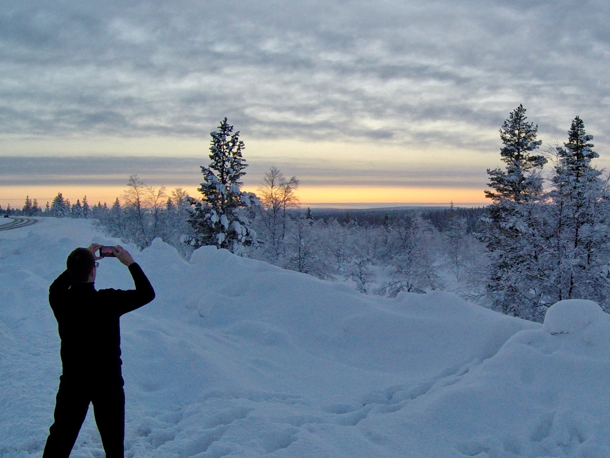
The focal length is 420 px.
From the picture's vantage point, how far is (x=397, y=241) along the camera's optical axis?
48797 mm

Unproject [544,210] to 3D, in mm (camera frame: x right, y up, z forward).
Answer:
(9103, 706, 15686)

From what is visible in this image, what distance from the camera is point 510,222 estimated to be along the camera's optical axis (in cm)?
1675

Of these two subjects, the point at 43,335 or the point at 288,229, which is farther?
the point at 288,229

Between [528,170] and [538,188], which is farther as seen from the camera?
[528,170]

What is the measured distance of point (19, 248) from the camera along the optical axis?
16.9 meters

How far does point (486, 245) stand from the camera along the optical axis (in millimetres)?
21695

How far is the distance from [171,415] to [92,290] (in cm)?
233

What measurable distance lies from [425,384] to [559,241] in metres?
11.8

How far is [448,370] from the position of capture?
636 centimetres

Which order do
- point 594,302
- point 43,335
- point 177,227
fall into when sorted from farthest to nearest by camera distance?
point 177,227 > point 43,335 > point 594,302

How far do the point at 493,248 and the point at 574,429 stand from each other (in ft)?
55.8

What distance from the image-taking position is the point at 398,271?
114 ft

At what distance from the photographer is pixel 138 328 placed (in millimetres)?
7448

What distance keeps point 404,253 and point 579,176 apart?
57.9 feet

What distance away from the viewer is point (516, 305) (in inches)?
628

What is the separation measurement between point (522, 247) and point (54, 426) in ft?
55.3

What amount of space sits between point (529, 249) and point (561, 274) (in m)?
1.72

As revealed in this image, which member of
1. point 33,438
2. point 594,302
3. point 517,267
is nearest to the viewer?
point 33,438

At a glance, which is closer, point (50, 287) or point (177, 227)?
point (50, 287)

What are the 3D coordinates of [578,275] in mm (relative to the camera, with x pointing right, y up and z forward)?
(9597, -1619, 14464)

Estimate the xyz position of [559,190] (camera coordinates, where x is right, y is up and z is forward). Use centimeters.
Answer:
(941, 143, 1523)

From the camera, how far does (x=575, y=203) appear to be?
14.8 metres
